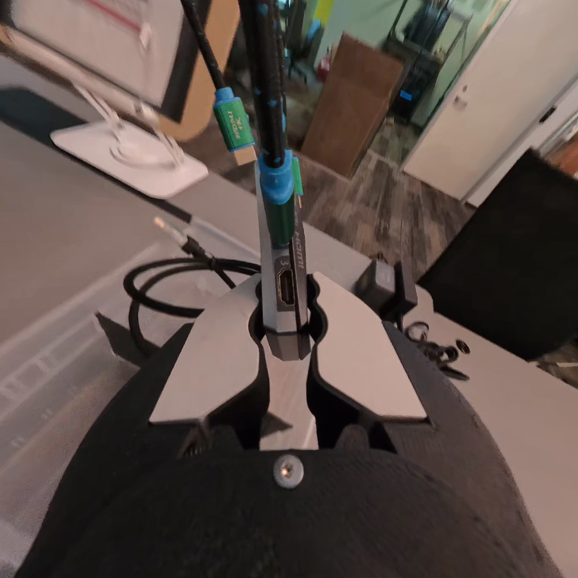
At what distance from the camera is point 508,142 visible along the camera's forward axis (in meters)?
3.025

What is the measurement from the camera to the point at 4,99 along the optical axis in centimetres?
47.8

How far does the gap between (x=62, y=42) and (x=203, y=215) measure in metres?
0.267

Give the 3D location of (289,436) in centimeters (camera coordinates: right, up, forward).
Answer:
(0.0, -16.5, 28.5)

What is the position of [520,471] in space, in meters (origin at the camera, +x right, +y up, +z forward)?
(0.359, -0.283, 0.391)

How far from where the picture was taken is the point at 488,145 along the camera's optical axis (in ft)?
10.149

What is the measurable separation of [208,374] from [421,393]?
59mm

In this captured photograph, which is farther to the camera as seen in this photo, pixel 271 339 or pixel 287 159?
pixel 271 339

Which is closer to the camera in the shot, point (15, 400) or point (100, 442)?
point (100, 442)

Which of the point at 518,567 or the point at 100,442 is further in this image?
the point at 100,442

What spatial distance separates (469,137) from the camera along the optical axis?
3.102m

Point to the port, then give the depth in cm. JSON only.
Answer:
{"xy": [285, 292], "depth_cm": 10.1}

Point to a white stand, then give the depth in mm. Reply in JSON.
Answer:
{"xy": [128, 157], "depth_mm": 482}

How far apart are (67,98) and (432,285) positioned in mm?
935

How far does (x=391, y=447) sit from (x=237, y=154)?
13.2 centimetres

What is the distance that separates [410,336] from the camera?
0.449m

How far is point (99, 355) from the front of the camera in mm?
254

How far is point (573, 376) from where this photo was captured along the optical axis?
184.1 cm

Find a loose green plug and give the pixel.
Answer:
(236, 127)

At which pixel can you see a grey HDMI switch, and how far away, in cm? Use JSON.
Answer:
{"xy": [284, 330], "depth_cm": 9.5}

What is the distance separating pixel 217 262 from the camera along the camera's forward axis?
199mm
